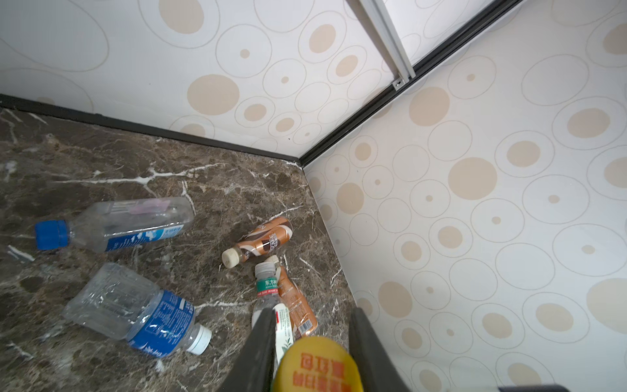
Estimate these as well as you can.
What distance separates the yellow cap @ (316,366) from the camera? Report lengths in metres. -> Roughly 0.073 metres from the viewpoint.
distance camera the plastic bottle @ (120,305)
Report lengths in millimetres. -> Approximately 246 millimetres.
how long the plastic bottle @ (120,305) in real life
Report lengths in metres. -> I'd guess 0.157 metres.
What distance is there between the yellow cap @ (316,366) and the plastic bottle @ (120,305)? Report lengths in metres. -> I'd say 0.283 metres.
